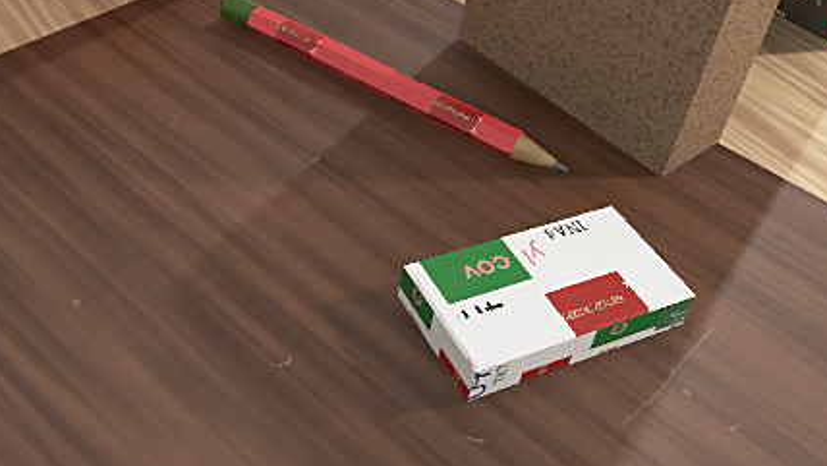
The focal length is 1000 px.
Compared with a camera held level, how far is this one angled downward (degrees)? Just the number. 44
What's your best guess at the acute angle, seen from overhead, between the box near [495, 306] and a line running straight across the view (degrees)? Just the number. 28
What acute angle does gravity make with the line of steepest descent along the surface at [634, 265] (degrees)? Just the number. 90
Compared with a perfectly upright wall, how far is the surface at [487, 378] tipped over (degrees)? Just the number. 1
